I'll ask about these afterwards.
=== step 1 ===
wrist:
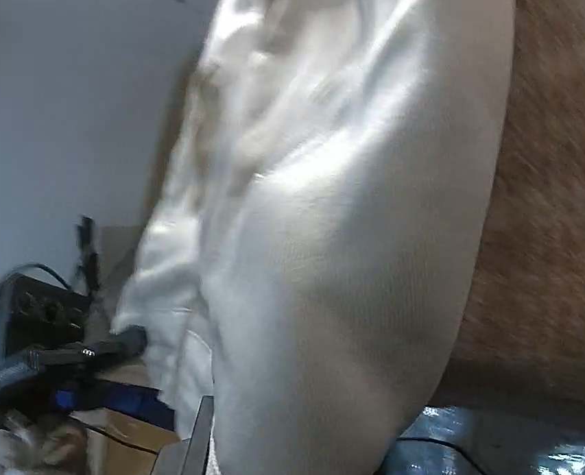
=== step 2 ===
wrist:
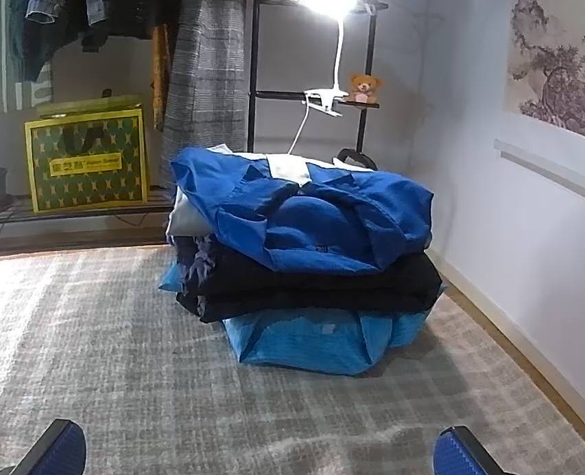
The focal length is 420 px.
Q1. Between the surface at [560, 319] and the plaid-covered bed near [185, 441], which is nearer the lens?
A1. The plaid-covered bed near [185, 441]

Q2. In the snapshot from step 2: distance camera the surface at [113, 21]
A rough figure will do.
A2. 86cm

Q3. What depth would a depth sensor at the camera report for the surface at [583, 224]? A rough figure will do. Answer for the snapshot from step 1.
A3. 8cm

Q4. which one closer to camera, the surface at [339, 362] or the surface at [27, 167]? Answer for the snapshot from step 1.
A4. The surface at [339, 362]

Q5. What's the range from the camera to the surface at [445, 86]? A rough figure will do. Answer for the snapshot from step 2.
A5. 139cm

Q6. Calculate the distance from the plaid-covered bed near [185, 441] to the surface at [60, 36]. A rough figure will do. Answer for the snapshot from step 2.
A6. 99cm

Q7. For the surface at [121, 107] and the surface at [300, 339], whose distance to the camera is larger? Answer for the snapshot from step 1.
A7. The surface at [121, 107]

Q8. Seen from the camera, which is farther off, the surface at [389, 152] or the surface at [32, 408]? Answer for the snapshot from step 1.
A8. The surface at [32, 408]

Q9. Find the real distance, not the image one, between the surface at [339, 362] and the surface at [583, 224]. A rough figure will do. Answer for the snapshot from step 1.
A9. 6cm

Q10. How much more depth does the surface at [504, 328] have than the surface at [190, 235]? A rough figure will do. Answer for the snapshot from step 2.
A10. 66cm

